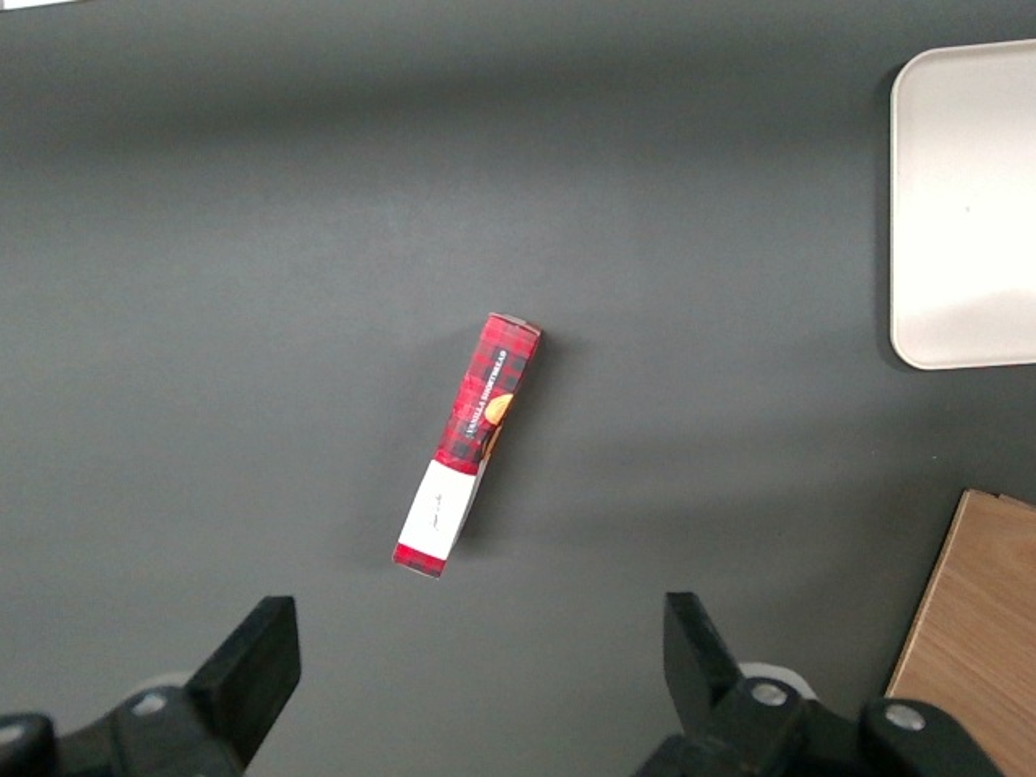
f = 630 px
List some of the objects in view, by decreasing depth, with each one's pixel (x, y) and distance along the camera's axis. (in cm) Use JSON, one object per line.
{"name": "white plastic tray", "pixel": [963, 246], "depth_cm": 52.5}
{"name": "red plaid box", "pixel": [492, 377], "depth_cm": 47.1}

